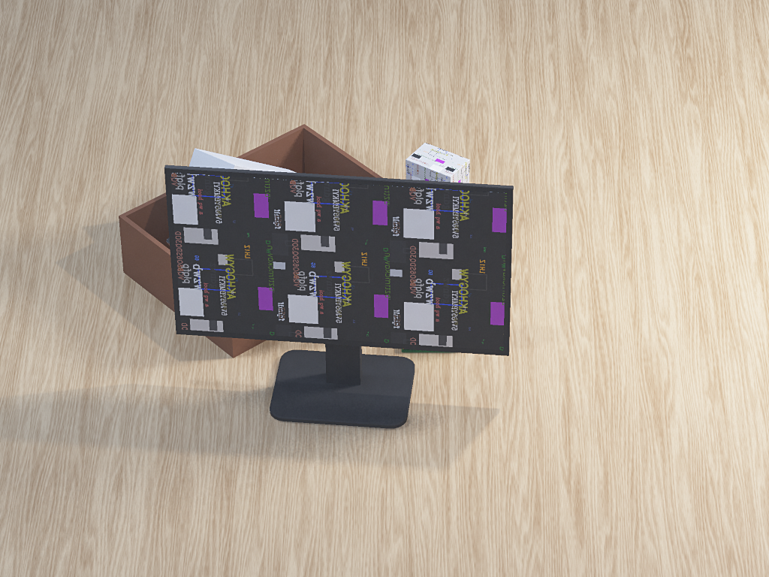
Which is closer to the camera if you compare the spot at pixel (242, 97) and the spot at pixel (278, 230)? -> the spot at pixel (278, 230)
What's the range from the camera to the monitor at (341, 278)? -> 4.31 m
What's the z-distance of the spot at pixel (324, 400) from the camera? -> 4.42 m
What is the depth value of the spot at pixel (129, 227)? -> 4.61 m
How long would a straight line from the monitor at (341, 278) to the spot at pixel (293, 406) be? -> 0.24 m
I'd like the distance from the camera to the spot at pixel (293, 406). -> 4.41 m
